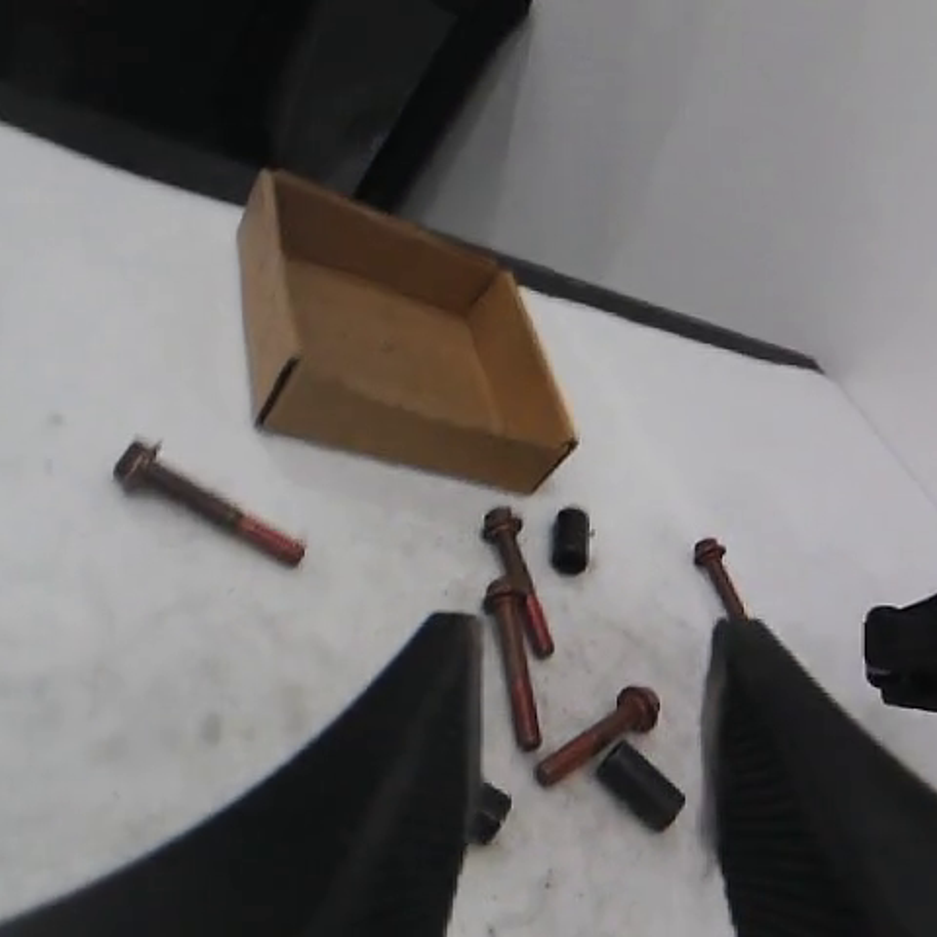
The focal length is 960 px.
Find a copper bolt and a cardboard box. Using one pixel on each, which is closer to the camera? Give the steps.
Copper bolt: at (504, 600), depth ≈ 41.3 cm
Cardboard box: at (393, 340), depth ≈ 52.8 cm
Comparison: 41.3 < 52.8
Answer: copper bolt
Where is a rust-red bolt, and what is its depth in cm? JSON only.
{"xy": [709, 555], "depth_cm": 54.4}
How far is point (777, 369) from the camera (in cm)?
88.8
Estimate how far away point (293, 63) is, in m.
1.61
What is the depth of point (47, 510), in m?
0.33
